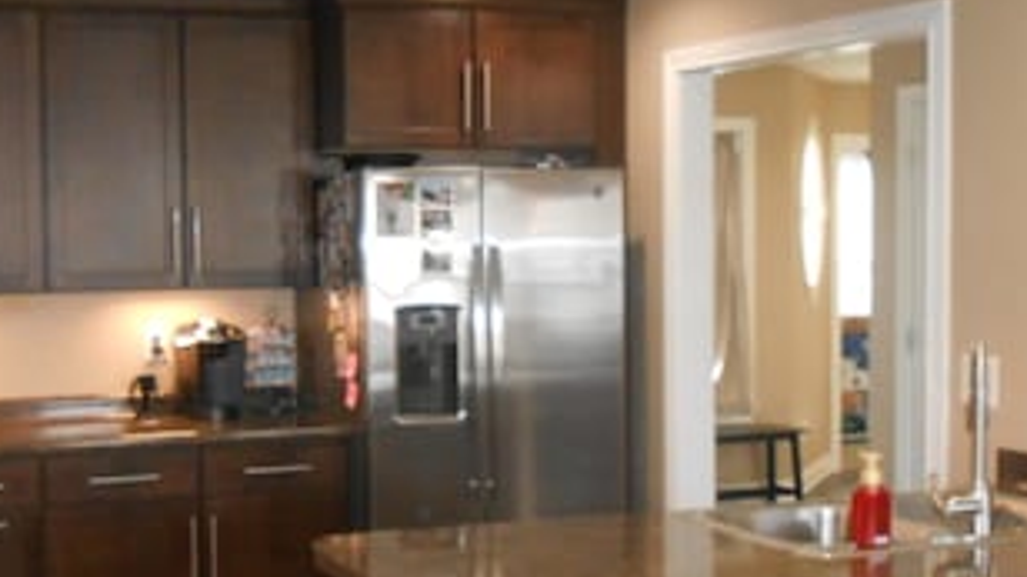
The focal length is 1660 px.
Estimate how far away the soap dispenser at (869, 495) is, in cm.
326.6
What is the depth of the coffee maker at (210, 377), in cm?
540.2
